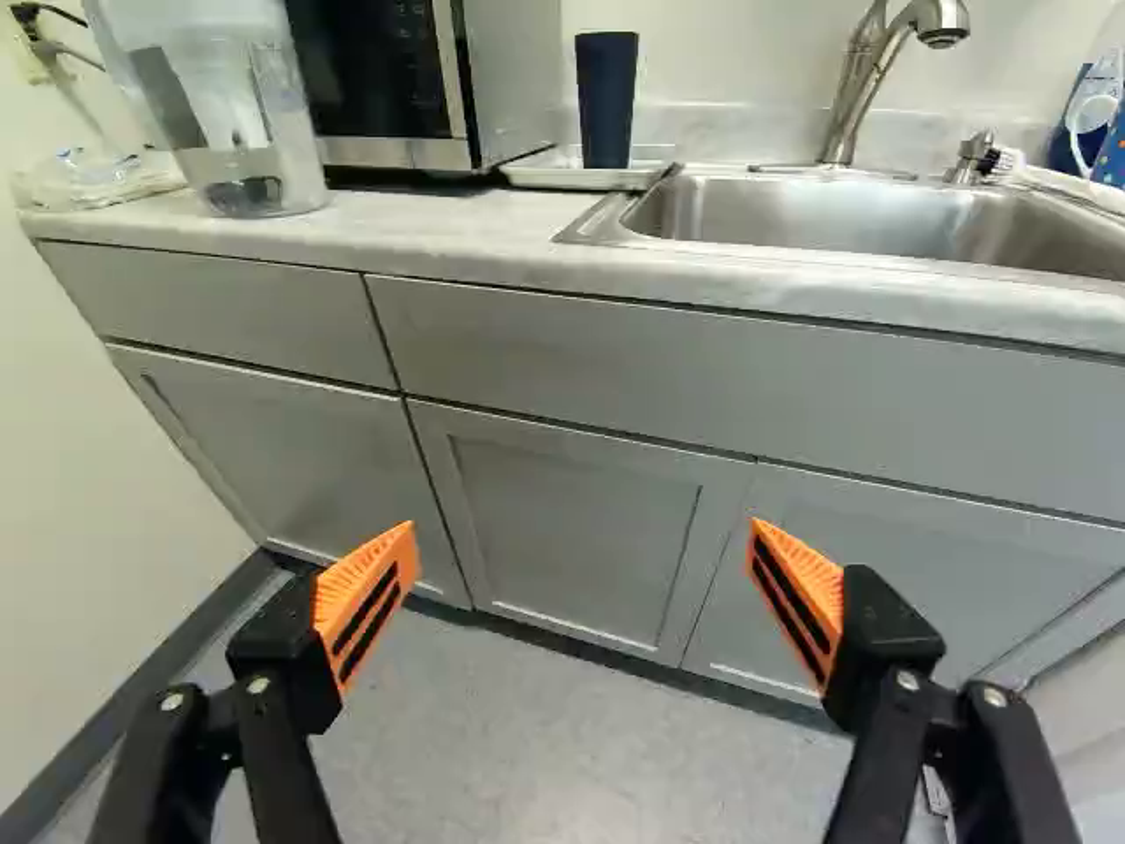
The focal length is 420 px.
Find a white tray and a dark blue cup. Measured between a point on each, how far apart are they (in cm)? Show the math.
White tray: pixel (531, 176), depth ≈ 59.3 cm
Dark blue cup: pixel (607, 99), depth ≈ 58.5 cm
Difference across the image ≈ 15.0 cm
Depth difference = 59.3 − 58.5 = 0.8 cm
Straight-line distance = √(difference across the image² + depth difference²) = √(15.0² + 0.8²) = 15.0 cm
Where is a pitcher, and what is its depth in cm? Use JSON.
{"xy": [266, 157], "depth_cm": 46.9}
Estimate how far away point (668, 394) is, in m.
0.43
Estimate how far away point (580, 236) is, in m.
0.42
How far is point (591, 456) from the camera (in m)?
0.52
